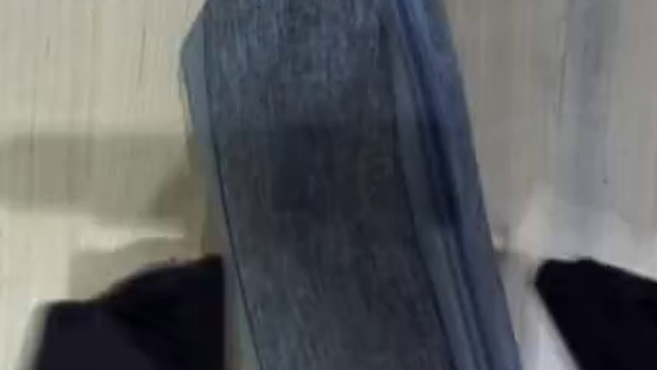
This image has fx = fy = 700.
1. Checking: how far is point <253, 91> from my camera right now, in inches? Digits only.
8.8
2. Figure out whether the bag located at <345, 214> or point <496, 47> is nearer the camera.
bag located at <345, 214>
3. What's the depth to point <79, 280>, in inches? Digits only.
9.9
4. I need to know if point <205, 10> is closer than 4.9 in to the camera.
nope
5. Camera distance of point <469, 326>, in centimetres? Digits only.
18.4
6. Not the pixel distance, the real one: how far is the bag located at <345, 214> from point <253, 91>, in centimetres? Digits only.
5.3
